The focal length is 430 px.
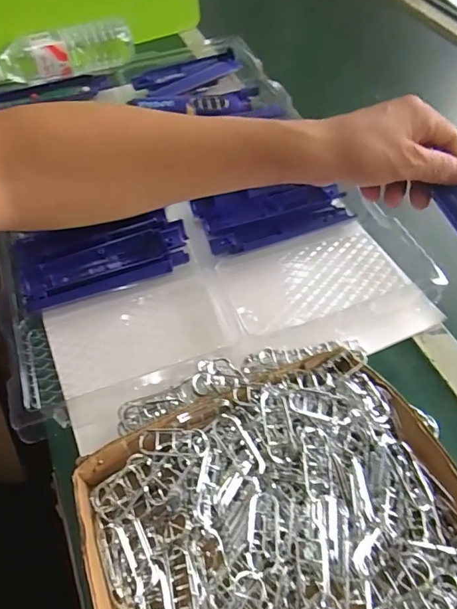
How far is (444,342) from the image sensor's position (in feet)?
1.45

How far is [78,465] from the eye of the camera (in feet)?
1.05

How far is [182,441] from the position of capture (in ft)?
1.14

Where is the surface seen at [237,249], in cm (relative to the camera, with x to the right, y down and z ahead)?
(0.9, -6.1, 48.1)

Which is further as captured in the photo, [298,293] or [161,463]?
[298,293]

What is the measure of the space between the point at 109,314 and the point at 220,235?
0.15 m

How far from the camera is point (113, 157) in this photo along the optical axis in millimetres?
322

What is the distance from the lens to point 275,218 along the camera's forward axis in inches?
20.31

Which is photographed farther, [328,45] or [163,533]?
[328,45]

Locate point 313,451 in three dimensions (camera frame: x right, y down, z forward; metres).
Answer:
(0.066, 0.115, 0.339)

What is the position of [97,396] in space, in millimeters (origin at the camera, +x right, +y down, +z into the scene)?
(-116, 82, 376)

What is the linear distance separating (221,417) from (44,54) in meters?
0.68

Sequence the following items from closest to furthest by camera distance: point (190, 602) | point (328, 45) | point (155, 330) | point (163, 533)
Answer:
point (190, 602), point (163, 533), point (155, 330), point (328, 45)

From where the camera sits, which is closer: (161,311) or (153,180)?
(153,180)

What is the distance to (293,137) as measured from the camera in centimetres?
32.9

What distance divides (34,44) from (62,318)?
527mm

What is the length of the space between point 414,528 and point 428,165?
28.7 centimetres

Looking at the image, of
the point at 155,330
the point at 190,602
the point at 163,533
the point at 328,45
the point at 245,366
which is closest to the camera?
the point at 190,602

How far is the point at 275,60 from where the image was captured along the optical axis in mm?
1064

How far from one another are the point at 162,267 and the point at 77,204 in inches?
5.04

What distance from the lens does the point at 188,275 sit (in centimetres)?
48.9

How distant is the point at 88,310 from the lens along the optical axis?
0.46m

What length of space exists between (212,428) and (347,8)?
1.09 m
